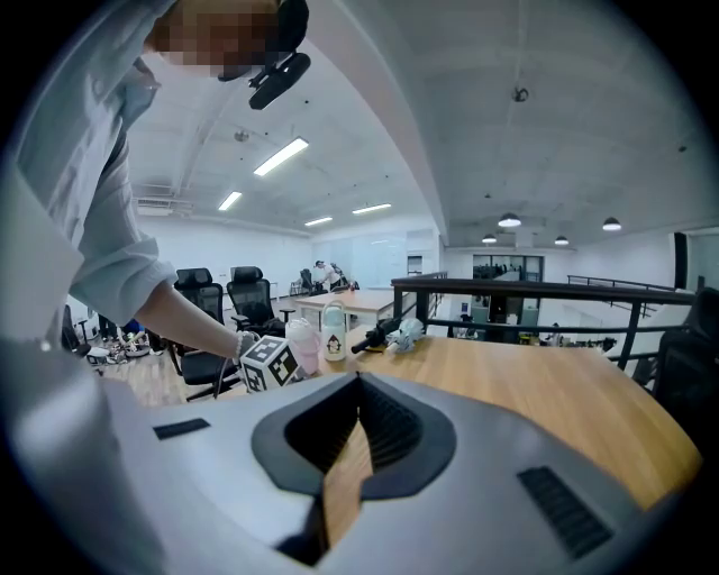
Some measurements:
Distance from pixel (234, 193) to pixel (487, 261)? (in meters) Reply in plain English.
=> roughly 7.99 m
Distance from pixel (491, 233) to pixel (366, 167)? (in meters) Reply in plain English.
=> roughly 4.73 m
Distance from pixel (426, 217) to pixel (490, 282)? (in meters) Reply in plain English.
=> roughly 5.08 m
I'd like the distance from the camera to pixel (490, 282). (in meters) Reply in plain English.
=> I'd say 0.76 m.
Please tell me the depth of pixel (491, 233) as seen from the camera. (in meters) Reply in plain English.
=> It's about 4.97 m away.
